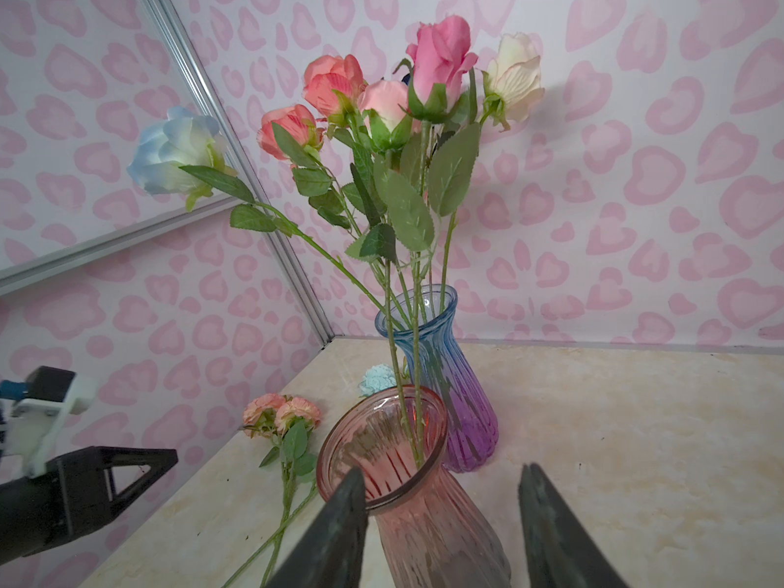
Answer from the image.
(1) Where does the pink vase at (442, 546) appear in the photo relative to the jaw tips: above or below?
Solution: below
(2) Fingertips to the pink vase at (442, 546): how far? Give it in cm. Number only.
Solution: 19.6
